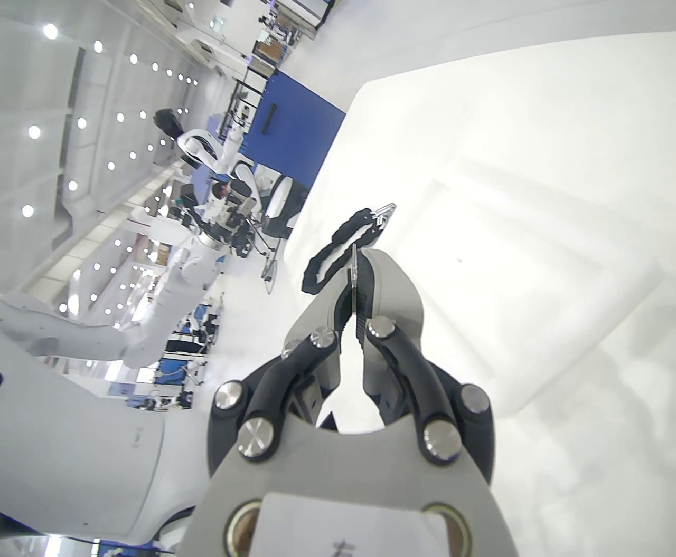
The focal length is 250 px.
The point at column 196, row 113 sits 225.6 in from the camera.
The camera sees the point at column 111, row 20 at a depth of 139.4 in.
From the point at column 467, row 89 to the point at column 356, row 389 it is 18.1 in.
